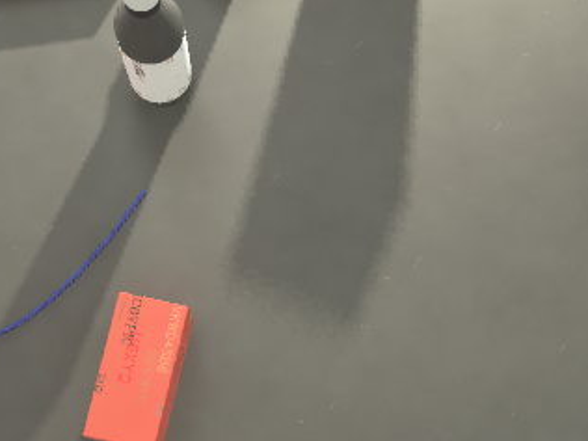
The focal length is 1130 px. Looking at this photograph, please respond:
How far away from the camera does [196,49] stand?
110.7 centimetres

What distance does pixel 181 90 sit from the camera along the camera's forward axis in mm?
1070

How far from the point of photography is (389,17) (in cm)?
112.0

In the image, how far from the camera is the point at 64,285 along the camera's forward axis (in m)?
1.042

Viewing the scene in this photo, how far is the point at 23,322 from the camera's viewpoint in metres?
1.033

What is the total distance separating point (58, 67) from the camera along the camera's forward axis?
1099 mm
